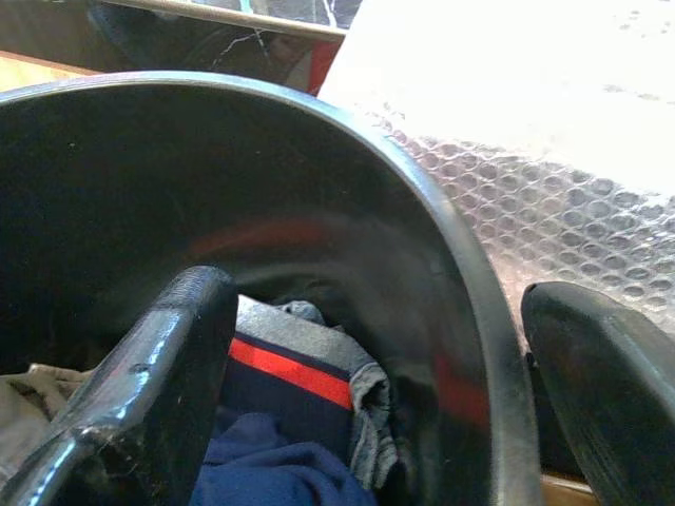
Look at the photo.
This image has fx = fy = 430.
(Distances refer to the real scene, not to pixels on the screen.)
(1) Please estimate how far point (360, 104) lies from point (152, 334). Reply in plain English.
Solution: It comes to 16.5 cm.
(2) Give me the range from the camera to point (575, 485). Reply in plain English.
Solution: Close to 8.0 cm.
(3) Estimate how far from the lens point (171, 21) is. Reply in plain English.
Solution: 44.1 cm.
